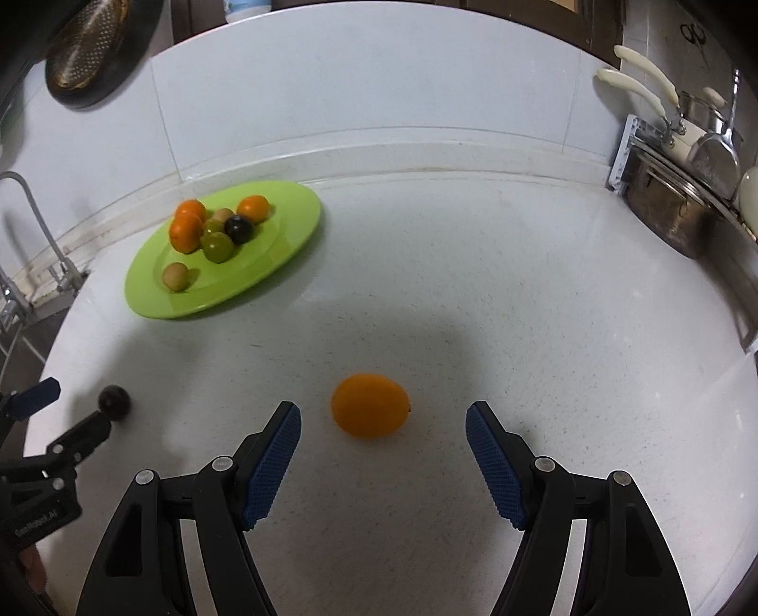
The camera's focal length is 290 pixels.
> With the lime-green plate at <296, 208> as the fixed target, is the orange fruit at <369, 405> moved down or up in the image?
Options: down | up
up
> Based on the image, is the orange fruit at <369, 405> more than 7 centimeters across?
Options: No | Yes
No
> The orange fruit at <369, 405> stays put; to reach it, must the lime-green plate at <296, 208> move farther from the camera or closer to it?
Options: closer | farther
closer
